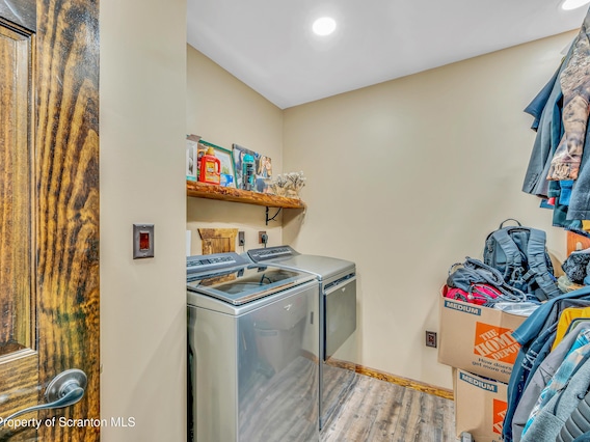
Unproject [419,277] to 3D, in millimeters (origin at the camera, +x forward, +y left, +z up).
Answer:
(2215, -1002, -459)

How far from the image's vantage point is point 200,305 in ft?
3.80

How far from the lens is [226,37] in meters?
1.79

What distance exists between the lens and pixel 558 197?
1.08 m

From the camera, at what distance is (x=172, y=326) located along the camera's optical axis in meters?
1.07

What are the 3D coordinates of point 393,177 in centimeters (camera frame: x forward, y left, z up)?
(232, -83, 37)

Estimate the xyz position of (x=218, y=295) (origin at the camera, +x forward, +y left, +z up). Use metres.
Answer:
(1.16, 0.33, -0.32)

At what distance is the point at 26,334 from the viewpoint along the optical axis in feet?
1.69

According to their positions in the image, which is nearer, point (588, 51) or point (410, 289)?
point (588, 51)

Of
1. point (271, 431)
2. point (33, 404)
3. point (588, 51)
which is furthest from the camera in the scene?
point (271, 431)

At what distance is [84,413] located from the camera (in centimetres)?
61

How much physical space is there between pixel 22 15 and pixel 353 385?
2.66 m

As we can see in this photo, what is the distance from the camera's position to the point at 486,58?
202 centimetres

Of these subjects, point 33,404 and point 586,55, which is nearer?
point 33,404

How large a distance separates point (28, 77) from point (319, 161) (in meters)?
2.27

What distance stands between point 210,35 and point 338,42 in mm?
856

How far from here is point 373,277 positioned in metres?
2.39

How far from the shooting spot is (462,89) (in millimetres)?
2093

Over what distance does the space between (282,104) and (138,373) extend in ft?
8.28

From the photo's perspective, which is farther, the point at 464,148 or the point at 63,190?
the point at 464,148

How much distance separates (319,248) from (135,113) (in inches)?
77.9

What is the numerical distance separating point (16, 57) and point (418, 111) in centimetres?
239

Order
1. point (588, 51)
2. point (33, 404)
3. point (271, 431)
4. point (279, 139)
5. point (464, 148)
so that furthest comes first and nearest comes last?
point (279, 139) → point (464, 148) → point (271, 431) → point (588, 51) → point (33, 404)
